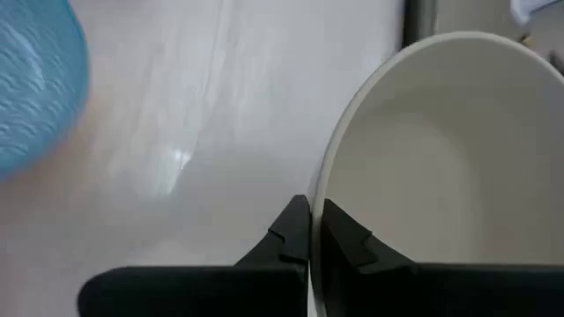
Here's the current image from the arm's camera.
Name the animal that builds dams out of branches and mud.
The beaver

Tell me the distance from the viewpoint to the spot at <471, 253>. In meters, please. Round it.
About 0.16 m.

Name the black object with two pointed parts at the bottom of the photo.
The gripper's jaws

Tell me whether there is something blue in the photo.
Yes, there is a blue object at the left edge.

In terms of distance from the camera, does the pale grey-beige bowl at <423, 167> exceed the spot at <171, 211>? True or false?
False.

What distance is the spot at <275, 55> from the camera at? In meters, please. Round it.
About 0.31 m.

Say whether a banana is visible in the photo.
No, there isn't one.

